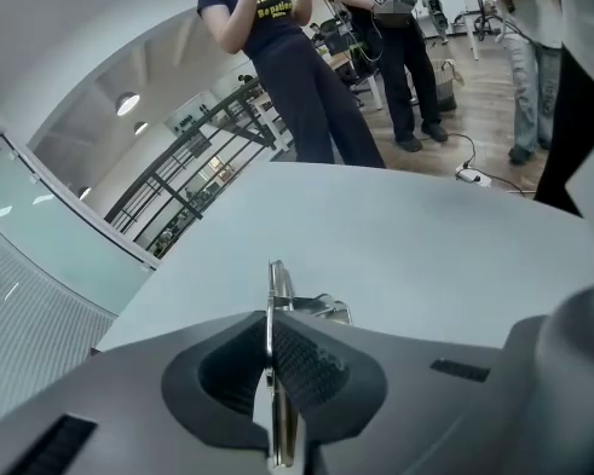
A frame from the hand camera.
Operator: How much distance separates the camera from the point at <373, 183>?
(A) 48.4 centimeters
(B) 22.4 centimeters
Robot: B
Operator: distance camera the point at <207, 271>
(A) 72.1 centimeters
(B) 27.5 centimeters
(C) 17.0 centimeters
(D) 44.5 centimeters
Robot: B
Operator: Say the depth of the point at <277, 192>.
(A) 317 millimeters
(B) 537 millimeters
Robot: A
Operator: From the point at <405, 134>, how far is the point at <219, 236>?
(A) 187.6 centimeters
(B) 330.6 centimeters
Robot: A
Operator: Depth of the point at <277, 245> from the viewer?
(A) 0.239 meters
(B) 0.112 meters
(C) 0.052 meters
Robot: A
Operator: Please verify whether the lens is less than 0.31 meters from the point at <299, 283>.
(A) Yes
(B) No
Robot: A
